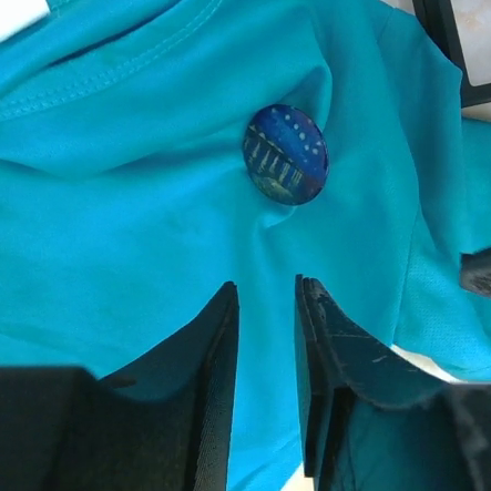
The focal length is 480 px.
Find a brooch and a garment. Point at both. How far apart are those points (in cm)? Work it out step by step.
Brooch: pixel (287, 154), depth ≈ 19.8 cm
Garment: pixel (71, 217), depth ≈ 20.5 cm
Offset in the image plane ≈ 9.6 cm
Depth offset = 20.5 − 19.8 = 0.7 cm
Distance = √(offset in the image plane² + depth offset²) = √(9.6² + 0.7²) = 9.6 cm
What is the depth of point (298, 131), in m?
0.19
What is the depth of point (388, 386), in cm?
7.1
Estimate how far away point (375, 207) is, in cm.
20.7
